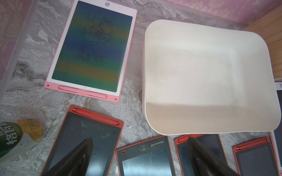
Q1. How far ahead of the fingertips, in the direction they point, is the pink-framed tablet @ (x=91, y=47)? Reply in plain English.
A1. Around 23.7 cm forward.

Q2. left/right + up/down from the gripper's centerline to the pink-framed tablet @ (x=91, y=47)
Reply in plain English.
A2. 13.7 cm to the left and 5.4 cm up.

